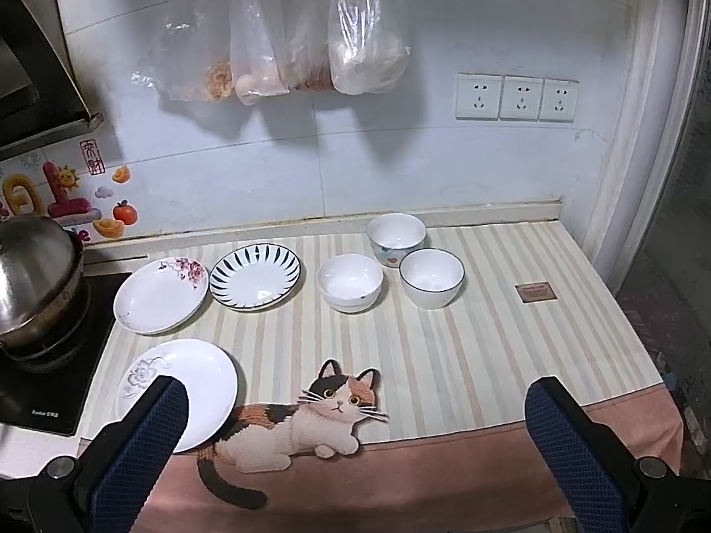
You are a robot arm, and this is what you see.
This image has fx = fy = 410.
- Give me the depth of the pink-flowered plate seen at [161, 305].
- 69.9 centimeters
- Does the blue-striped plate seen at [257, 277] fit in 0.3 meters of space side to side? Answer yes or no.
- yes
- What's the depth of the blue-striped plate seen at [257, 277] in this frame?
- 74.8 centimeters
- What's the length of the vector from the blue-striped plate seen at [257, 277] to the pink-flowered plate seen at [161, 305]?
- 19.3 centimeters
